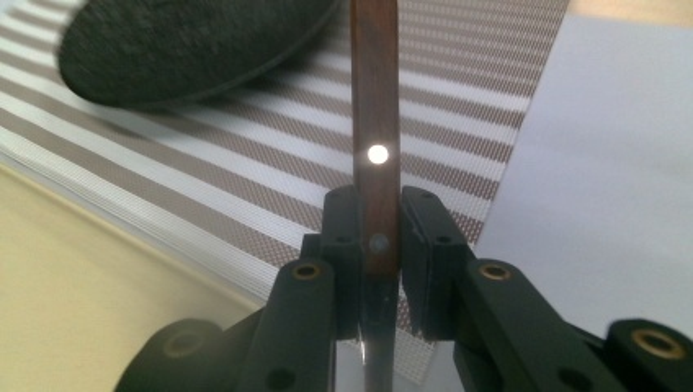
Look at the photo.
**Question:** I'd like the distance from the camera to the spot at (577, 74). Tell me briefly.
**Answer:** The depth at the spot at (577, 74) is 18.8cm.

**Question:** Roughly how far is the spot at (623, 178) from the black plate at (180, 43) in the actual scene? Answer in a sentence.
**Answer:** The segment joining the spot at (623, 178) and the black plate at (180, 43) has a length of 27.0cm.

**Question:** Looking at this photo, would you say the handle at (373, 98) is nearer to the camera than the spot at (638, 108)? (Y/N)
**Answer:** Y

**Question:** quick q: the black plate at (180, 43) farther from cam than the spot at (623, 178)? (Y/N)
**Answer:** Y

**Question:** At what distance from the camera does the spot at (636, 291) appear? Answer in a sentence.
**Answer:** The spot at (636, 291) has a depth from the camera of 13.1cm.

